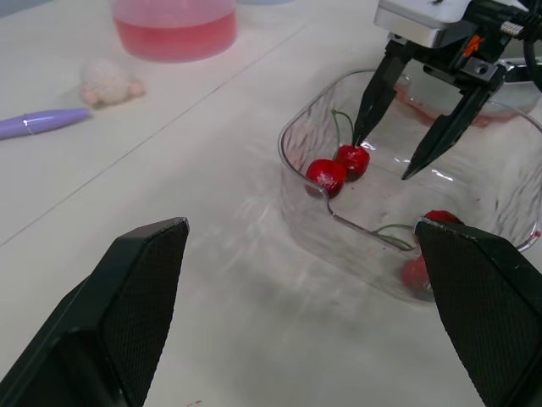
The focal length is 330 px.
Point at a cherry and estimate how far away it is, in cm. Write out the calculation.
Pixel: (352, 157)
Opposite edges: (346, 145), (362, 175)
Size in the image = √((362 − 346)² + (175 − 145)²) = 34 px
Physical size ≈ 2.8 cm
Depth = focal length × physical size / size in the image = 330 × 2.8 / 34 = 27.2 cm
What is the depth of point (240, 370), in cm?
18.7
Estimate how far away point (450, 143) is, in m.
0.213
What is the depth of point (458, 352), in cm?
7.8
